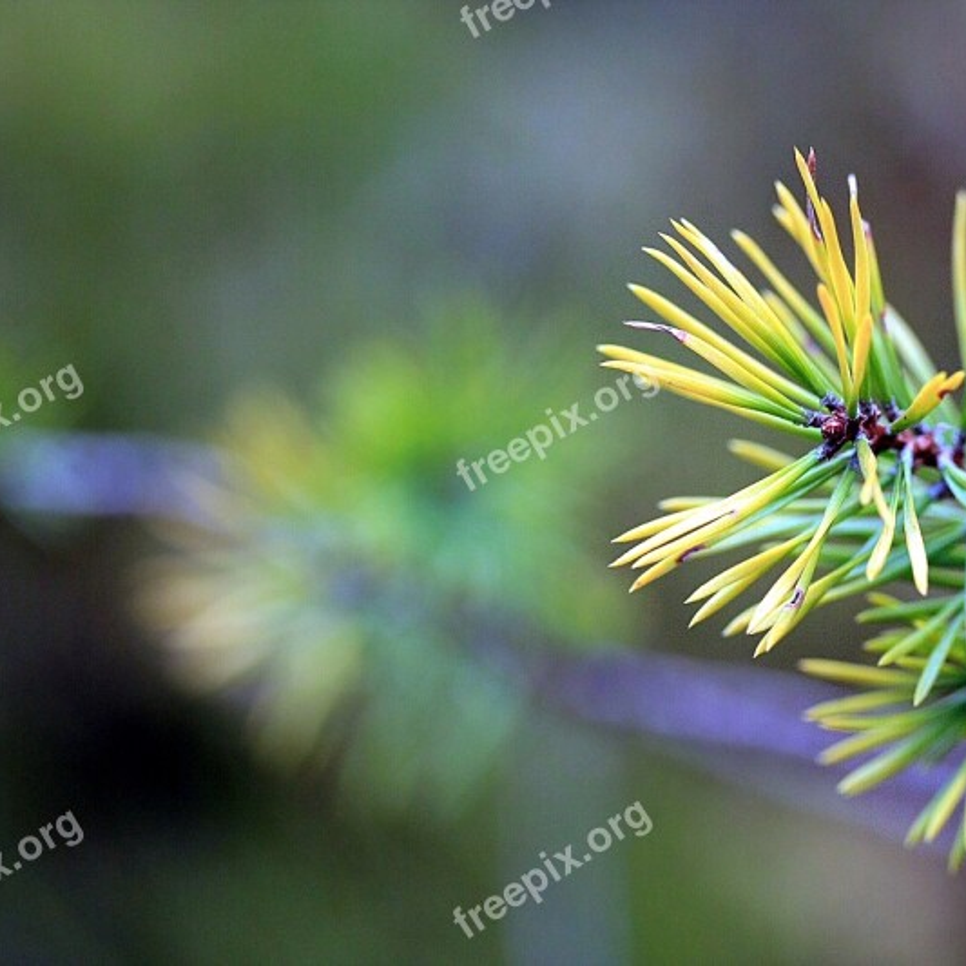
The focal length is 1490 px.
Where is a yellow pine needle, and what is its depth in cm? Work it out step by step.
Location: (720, 343)
Edge pixels: (629, 287), (814, 405)
Apparent span = √((814 - 629)² + (405 - 287)²) = 219 px
Actual span ≈ 2.9 cm
Distance from the camera = focal length · actual span / apparent span = 1490 · 2.9 / 219 = 19.7 cm
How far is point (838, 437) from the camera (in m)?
0.20
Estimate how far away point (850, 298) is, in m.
0.20
